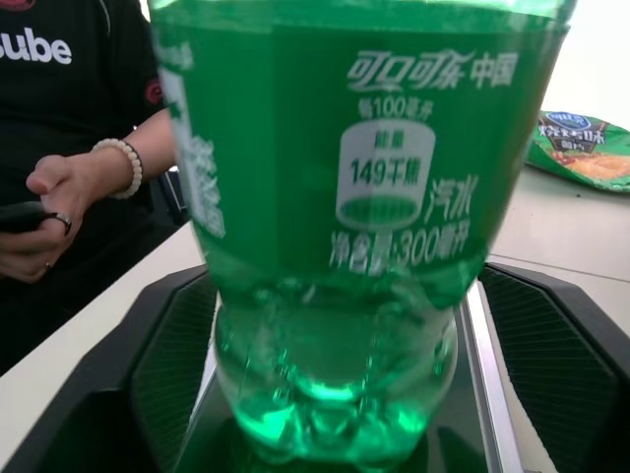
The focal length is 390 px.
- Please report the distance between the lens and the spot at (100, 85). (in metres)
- That's 0.594 m.
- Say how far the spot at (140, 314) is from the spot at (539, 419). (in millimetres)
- Looks like 77 mm.
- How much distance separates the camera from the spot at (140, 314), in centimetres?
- That's 6.8 cm.
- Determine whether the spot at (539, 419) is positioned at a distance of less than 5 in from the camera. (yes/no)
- yes
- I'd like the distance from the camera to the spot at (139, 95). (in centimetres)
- Maybe 63.7 cm.
